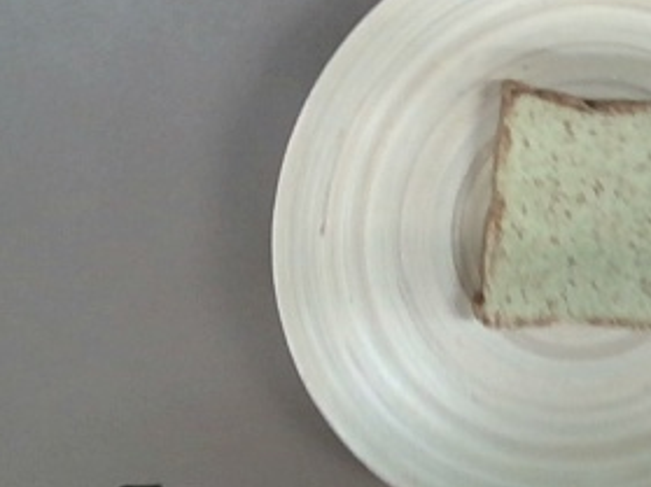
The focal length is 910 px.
**Question:** how far away is the surface at (246, 12) from the surface at (59, 385)
a: 43.0cm
b: 20.4cm
**Answer:** b

**Question:** Along the viewing direction, how far away is the surface at (59, 385)?
a: 30.0cm
b: 11.9cm
c: 47.6cm
d: 18.9cm
**Answer:** c

**Question:** Using depth, how far is the surface at (148, 294) from the surface at (110, 294)?
**Answer:** 1.7cm

**Question:** Depth reading at the surface at (421, 259)?
a: 44.2cm
b: 66.8cm
c: 152.7cm
d: 101.0cm
**Answer:** a

**Question:** Determine whether the surface at (407, 103) is positioned at a distance of less than 91cm from the camera.
a: No
b: Yes
**Answer:** b

**Question:** Roughly how far is the surface at (407, 103) from the surface at (421, 259) in the actual scene?
a: 11.4cm
b: 7.8cm
c: 24.3cm
d: 16.6cm
**Answer:** b

